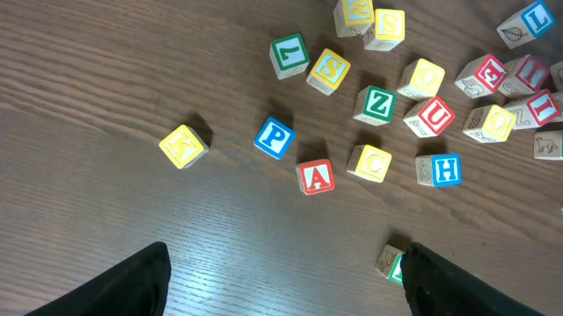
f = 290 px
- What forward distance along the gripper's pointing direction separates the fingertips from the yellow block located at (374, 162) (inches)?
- 6.9 in
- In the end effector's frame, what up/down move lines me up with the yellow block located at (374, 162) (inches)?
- 2.1 in down
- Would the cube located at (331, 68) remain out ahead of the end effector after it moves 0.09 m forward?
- Yes
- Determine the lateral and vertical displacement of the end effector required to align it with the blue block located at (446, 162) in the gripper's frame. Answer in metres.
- 0.163 m right, 0.057 m down
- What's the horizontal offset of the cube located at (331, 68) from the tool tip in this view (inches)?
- 1.8 in right
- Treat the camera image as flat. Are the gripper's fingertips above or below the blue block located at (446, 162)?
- Below
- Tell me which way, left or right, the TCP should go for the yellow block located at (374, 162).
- Right
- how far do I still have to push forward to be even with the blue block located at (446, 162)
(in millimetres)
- 183 mm
